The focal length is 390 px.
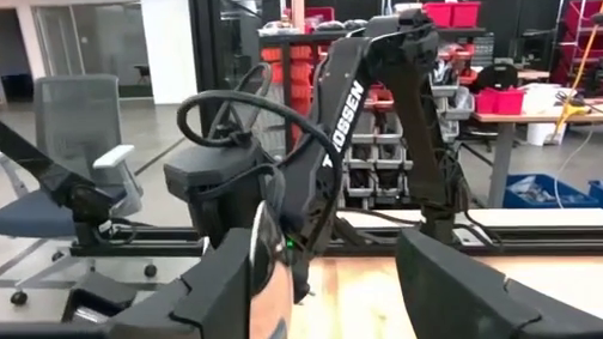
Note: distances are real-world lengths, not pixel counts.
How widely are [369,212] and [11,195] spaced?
356.6 cm

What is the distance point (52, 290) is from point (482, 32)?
259.3 centimetres

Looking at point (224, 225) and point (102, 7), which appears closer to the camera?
point (224, 225)

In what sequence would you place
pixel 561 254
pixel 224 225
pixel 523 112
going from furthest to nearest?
pixel 523 112 > pixel 561 254 > pixel 224 225

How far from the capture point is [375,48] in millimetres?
407

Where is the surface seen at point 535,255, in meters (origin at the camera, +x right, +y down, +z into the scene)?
(0.379, 0.140, 0.631)

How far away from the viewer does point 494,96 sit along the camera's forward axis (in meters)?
2.115

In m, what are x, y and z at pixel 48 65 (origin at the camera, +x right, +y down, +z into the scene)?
(-3.496, -1.437, 5.190)

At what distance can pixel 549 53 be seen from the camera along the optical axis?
3979 mm

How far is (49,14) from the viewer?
503.9 cm

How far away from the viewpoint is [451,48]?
6.652 ft

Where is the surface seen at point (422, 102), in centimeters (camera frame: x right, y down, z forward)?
(15.2, -8.4, 49.1)

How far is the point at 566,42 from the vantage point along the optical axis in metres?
3.861

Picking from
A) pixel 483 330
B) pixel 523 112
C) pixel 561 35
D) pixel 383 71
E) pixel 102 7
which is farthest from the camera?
pixel 102 7

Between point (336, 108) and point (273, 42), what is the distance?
2.195 m

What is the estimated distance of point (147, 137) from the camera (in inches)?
186.49

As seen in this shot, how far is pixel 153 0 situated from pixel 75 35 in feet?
3.831

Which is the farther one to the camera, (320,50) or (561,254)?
(320,50)

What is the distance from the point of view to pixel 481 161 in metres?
3.478

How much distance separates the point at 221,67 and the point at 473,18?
1.872 meters

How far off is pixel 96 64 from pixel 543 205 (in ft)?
18.198

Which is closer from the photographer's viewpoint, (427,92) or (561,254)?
(427,92)

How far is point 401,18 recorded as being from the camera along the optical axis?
43.8 cm
